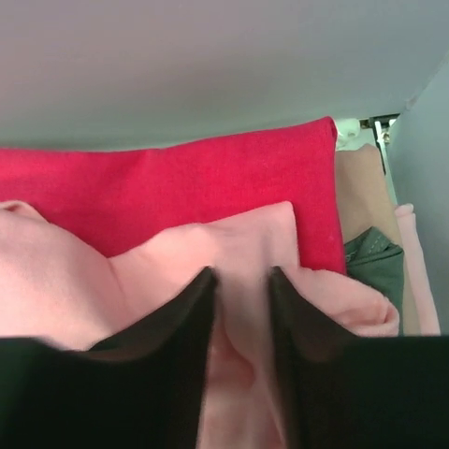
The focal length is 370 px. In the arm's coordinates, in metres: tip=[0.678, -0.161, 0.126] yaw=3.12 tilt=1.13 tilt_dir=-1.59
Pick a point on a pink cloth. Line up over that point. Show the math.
Pink cloth: pixel (27, 280)
Spot straight below the gripper: (241, 275)
Offset right in the image ≈ -0.078 m
Offset up in the image ≈ -0.003 m
Image right, in the arm's axes = (cos(yaw), sin(yaw)) = (cos(3.12), sin(3.12)) = (-1.000, 0.022)
Image up, in the arm's axes = (-sin(yaw), cos(yaw)) = (-0.022, -1.000)
Move = offset right × image right + offset up × image up = -0.078 × (-1.000, 0.022) + (-0.003) × (-0.022, -1.000) = (0.078, 0.001) m
Goal = tip + move = (0.678, -0.161) + (0.078, 0.001) = (0.756, -0.160) m
Length of the move = √(0.078² + 0.001²) = 0.078 m
Lined up already (within 0.02 m)? 0.078 ≥ 0.02, so no
